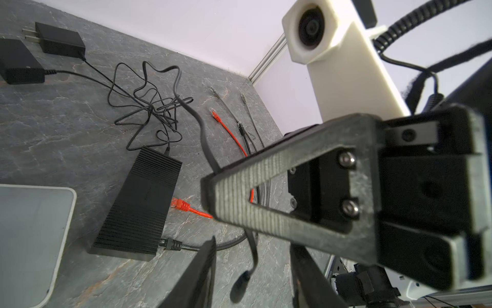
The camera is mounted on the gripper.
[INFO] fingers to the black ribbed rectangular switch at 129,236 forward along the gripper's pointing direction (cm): 8.1
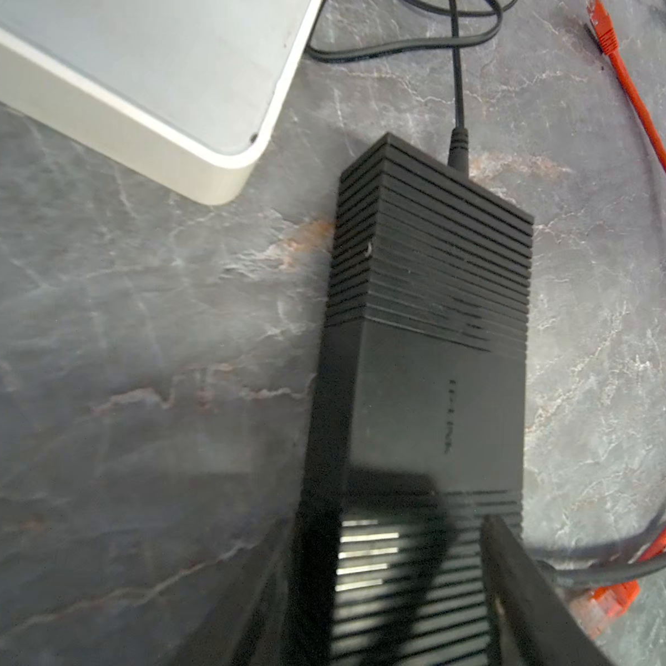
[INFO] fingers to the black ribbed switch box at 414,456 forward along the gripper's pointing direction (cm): 1.3
